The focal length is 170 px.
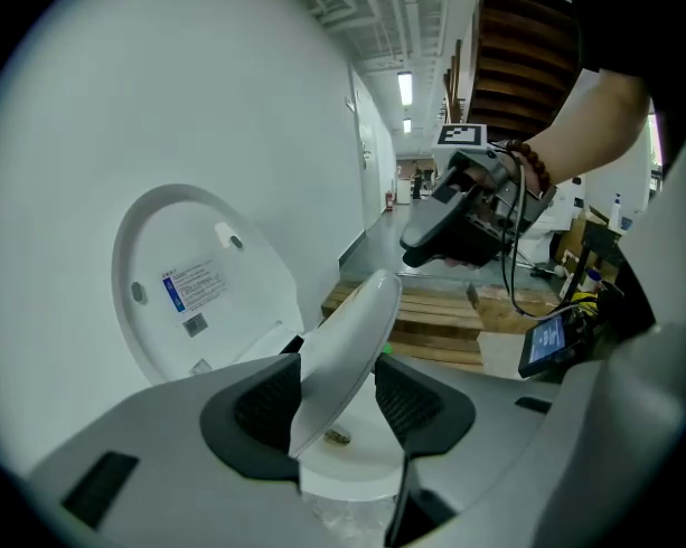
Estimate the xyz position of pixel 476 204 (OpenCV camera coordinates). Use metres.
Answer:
(0.154, -0.081, 0.160)

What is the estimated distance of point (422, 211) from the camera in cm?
15.2

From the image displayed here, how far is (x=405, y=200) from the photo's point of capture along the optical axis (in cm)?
361.0

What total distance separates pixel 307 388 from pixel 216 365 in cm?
41.5

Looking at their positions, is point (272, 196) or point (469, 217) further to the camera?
point (272, 196)

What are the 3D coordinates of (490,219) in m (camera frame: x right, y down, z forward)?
(0.174, -0.063, 0.159)

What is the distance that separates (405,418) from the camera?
0.064 m

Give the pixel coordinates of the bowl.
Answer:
(350, 442)

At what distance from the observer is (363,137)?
1.547 metres

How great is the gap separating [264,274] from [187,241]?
0.754ft

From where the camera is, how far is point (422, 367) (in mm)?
69

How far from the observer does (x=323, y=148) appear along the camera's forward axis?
0.914 metres

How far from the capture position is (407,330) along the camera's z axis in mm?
944

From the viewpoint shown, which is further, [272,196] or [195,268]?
[272,196]

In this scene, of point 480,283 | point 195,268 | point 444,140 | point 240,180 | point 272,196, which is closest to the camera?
point 444,140

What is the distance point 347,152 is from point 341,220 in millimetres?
612

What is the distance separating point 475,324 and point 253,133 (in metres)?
1.369

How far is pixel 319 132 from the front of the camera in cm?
84.5
